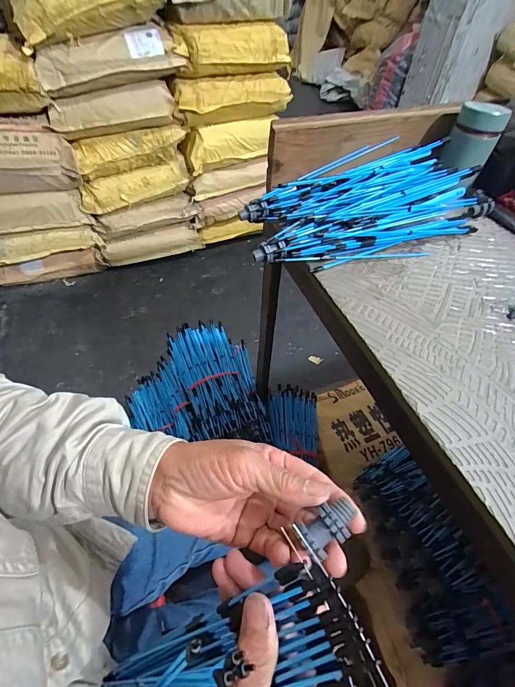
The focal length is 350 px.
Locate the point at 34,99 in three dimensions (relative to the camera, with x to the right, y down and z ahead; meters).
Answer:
(-0.635, -0.697, 1.004)

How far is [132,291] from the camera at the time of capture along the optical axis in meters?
1.407

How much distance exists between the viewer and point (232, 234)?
1593mm

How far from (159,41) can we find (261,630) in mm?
1393

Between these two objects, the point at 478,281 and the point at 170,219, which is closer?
the point at 478,281

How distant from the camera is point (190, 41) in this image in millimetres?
1060

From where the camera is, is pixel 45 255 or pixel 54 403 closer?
pixel 54 403

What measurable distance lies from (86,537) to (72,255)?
49.22 inches

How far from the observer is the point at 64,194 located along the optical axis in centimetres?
122.1

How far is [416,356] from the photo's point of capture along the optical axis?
1.154 ft

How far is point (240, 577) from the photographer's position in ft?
0.722

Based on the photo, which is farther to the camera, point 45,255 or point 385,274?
point 45,255

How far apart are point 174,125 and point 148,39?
0.232 metres

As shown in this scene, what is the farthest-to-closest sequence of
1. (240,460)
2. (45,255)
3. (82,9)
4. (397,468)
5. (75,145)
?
(45,255) → (75,145) → (82,9) → (397,468) → (240,460)

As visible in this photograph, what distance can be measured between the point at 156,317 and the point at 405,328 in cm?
112.6

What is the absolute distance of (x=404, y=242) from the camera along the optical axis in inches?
18.15

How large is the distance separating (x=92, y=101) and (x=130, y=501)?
4.154 feet

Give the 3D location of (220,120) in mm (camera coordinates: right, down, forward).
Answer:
(-133, -806, 1274)

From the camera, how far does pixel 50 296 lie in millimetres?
1354

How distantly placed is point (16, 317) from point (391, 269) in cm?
138.9

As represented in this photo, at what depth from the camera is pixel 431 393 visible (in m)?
0.324

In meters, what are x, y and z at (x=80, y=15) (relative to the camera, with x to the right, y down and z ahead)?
(-0.460, -0.853, 0.915)

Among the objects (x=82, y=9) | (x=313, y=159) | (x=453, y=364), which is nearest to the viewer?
(x=453, y=364)
